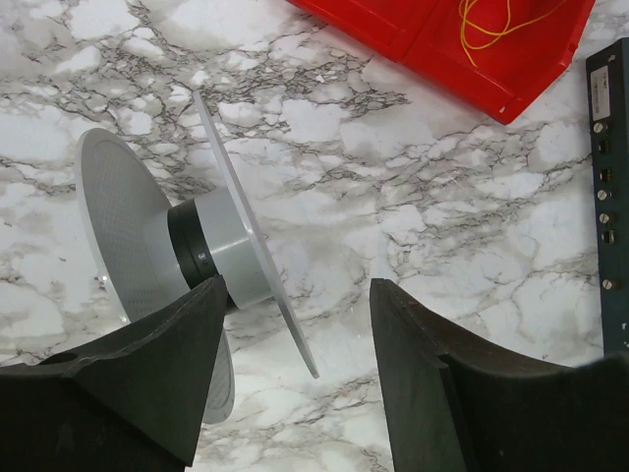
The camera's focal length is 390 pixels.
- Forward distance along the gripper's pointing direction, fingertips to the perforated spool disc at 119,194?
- ~7.1 cm
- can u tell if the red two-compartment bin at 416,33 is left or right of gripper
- right
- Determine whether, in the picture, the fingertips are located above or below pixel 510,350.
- above
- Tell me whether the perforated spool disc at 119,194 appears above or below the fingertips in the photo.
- above
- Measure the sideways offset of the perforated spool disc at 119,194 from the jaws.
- left 10.1 cm
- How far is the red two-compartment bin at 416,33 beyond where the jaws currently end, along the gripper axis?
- ~26.3 cm
